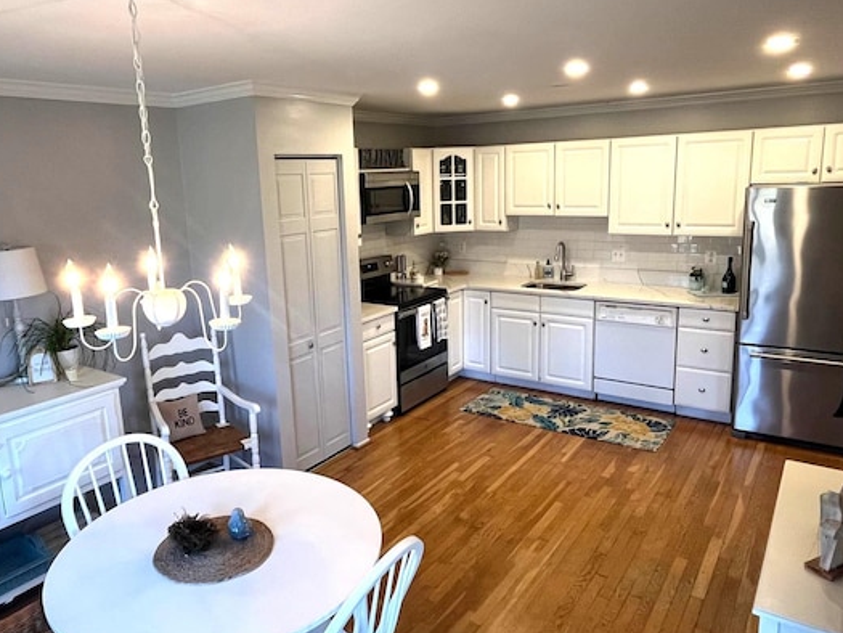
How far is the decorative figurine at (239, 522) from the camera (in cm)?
198.2
